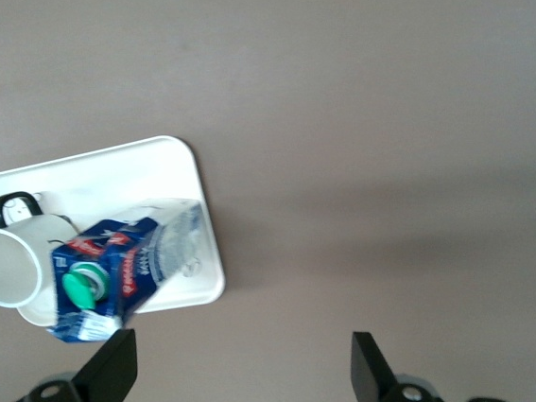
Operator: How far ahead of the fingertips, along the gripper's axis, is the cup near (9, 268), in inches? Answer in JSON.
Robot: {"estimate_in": 11.3}
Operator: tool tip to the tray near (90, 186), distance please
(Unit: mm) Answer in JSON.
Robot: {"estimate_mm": 388}
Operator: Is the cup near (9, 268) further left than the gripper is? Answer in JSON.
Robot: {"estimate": true}
